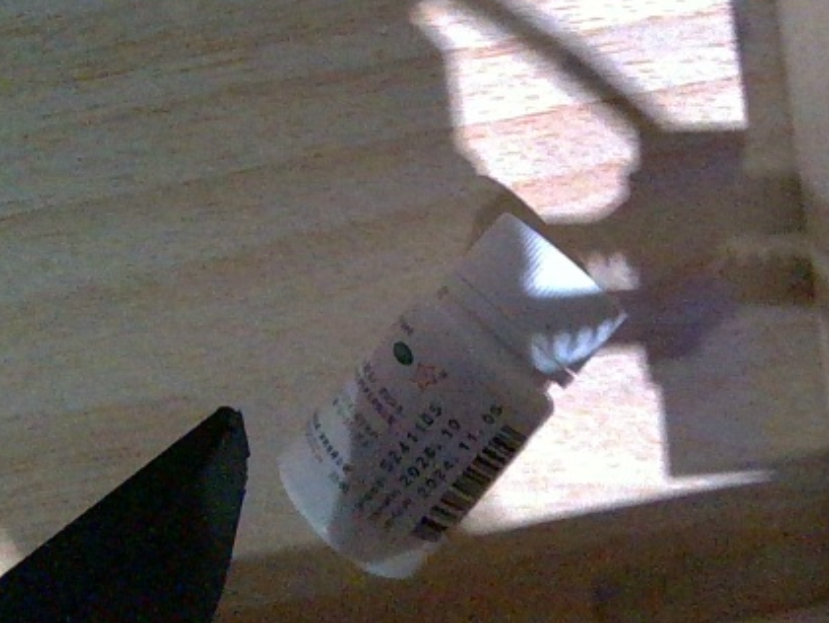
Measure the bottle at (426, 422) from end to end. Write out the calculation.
True span ≈ 5.1 cm
Opposite edges: (323, 537), (571, 261)
Span in the image = √((571 - 323)² + (537 - 261)²) = 371 px
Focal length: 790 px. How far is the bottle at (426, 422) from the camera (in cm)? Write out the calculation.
Depth = focal length · true span / span in the image = 790 · 5.1 / 371 = 10.9 cm
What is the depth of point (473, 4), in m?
0.137
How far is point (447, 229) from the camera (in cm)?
14.1
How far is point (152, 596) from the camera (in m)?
0.078
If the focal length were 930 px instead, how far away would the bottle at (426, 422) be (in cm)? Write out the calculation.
Depth = focal length · true span / span in the image = 930 · 5.1 / 371 = 12.8 cm
